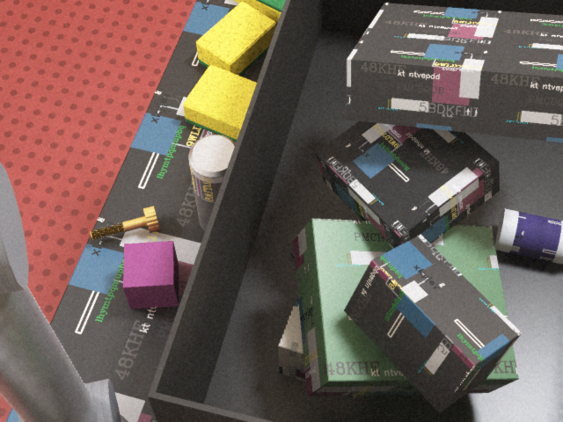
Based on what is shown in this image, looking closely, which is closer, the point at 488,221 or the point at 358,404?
the point at 358,404

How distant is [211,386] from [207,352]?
6.6 cm

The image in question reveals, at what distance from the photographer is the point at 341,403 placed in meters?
0.965

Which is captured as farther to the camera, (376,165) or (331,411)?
(331,411)

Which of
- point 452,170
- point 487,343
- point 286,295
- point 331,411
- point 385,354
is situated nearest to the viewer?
point 487,343

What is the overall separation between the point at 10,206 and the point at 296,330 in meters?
0.449

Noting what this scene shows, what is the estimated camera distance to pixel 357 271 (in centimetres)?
87.9

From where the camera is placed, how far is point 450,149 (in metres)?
0.891

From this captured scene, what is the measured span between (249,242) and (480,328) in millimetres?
327

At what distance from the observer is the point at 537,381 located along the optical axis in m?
0.974

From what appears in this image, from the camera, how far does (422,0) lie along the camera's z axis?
113.4cm

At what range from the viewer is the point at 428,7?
3.154 feet

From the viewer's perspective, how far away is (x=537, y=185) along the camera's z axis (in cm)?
109.8

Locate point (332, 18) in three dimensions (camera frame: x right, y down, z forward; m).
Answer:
(0.065, -0.245, 1.200)

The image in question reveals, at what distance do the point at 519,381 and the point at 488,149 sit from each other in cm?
29.2

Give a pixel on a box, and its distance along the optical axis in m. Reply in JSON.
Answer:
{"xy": [408, 178], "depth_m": 0.885}

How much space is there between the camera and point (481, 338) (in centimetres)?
76.8

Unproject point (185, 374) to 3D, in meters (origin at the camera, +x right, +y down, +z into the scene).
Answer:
(-0.086, 0.147, 0.844)
